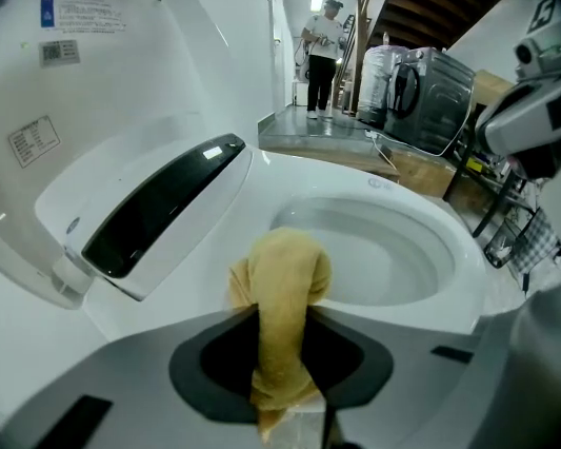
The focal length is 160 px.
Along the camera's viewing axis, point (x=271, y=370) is 0.08 m out.
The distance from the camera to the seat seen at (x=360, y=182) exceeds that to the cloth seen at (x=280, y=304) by 0.19 m.
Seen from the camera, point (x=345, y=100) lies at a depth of 2.40 m.
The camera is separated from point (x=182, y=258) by 0.12 m.
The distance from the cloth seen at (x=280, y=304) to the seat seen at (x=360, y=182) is 0.28 m.
